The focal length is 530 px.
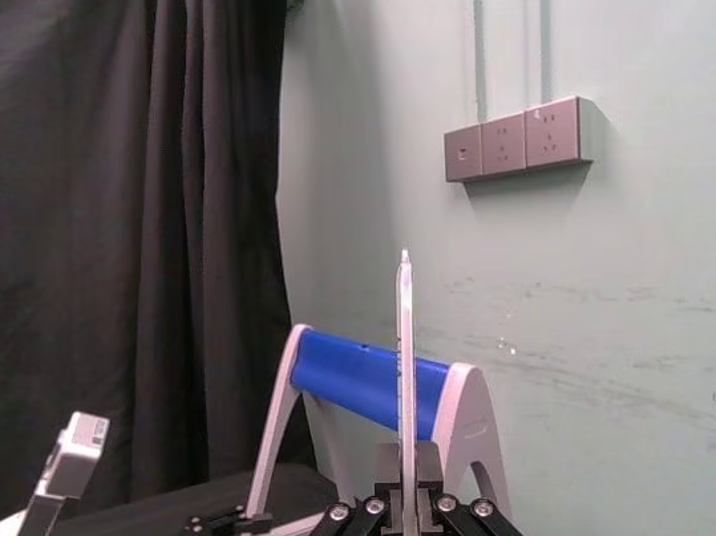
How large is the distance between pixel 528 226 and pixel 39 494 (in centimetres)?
70.0

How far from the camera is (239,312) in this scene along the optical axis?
99.2 centimetres

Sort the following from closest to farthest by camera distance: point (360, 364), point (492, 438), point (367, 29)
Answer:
point (492, 438) < point (360, 364) < point (367, 29)

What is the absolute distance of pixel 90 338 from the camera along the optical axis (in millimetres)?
1160

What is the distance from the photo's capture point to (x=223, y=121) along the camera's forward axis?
1.004 m

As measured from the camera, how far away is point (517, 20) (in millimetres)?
815

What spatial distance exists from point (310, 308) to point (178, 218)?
44.1 centimetres

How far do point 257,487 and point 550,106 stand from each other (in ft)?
2.089

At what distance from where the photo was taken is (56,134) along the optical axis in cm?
117.2

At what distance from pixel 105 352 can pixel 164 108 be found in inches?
21.36

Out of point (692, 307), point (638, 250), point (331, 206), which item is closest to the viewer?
point (692, 307)

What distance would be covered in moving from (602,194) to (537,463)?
42.9 cm

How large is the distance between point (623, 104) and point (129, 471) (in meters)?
1.165

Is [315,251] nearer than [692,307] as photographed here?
No

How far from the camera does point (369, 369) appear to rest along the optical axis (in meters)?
0.524

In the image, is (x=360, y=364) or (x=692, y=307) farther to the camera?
(x=692, y=307)

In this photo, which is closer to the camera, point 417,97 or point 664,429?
point 664,429

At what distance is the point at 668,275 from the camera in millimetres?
638

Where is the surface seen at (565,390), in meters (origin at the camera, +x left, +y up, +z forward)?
(-0.310, -0.184, 0.769)

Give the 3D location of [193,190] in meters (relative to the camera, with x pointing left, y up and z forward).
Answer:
(0.323, 0.153, 1.039)

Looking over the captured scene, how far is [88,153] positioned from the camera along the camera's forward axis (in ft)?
3.900

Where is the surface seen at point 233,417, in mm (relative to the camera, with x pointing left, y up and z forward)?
(228, -273, 961)

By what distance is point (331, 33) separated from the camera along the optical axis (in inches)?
49.97
